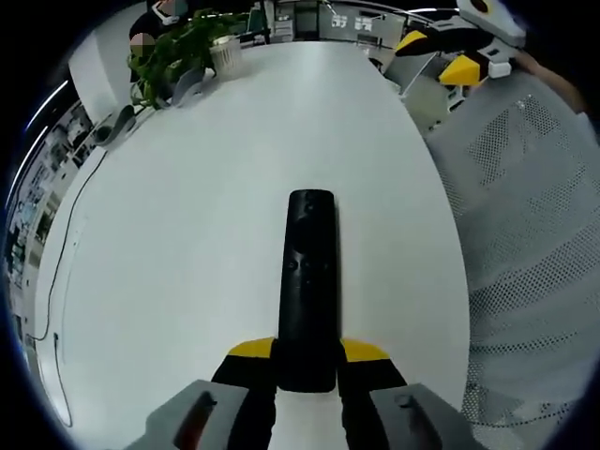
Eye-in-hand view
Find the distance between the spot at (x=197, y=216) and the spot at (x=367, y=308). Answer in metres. 0.172 m
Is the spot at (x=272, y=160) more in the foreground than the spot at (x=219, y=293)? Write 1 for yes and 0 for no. 0
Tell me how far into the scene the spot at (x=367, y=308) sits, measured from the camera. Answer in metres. 0.133 m
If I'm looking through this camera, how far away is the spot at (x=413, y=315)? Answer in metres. 0.128 m
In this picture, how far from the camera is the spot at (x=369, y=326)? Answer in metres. 0.127 m
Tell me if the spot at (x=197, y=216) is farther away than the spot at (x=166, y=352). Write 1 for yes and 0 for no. 1
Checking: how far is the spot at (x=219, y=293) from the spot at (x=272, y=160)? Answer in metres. 0.144 m
